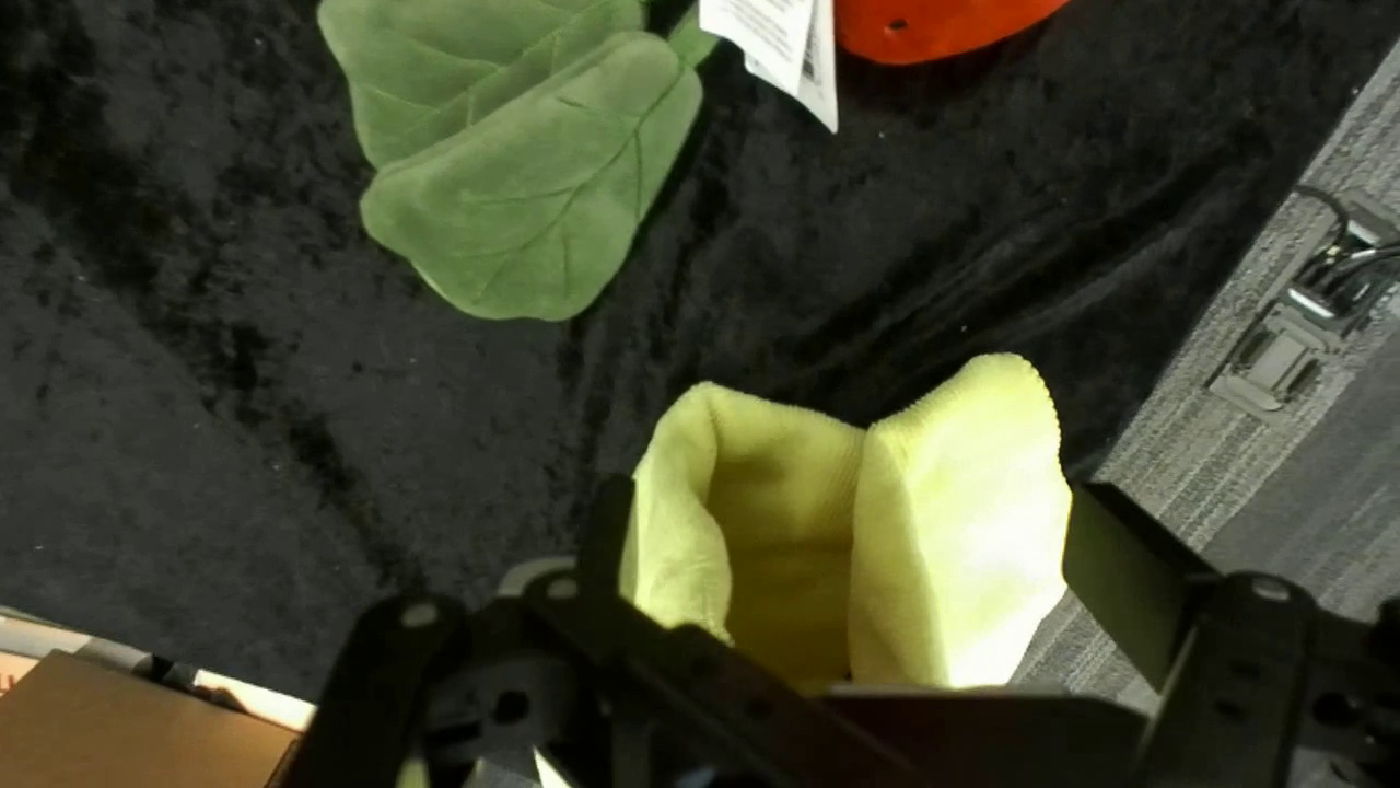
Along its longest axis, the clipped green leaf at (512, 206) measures 0.076 meters.
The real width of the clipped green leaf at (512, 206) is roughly 0.051 meters.
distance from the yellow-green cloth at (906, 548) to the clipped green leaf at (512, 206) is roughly 0.131 meters
